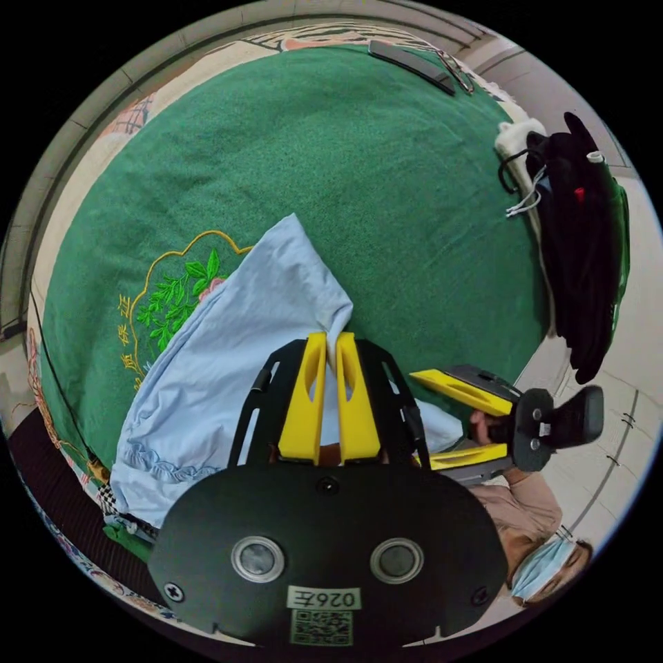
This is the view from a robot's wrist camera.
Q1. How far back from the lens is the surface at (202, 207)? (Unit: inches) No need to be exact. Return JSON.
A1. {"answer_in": 6}

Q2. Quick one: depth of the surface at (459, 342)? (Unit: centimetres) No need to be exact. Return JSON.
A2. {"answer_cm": 26}

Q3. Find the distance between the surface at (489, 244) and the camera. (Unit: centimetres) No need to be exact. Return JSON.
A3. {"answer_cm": 23}

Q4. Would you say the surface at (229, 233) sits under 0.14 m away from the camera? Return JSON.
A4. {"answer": false}

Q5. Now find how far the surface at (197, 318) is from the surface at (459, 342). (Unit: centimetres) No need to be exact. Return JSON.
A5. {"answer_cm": 35}

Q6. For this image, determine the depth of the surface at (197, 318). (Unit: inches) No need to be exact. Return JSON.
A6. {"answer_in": 7}

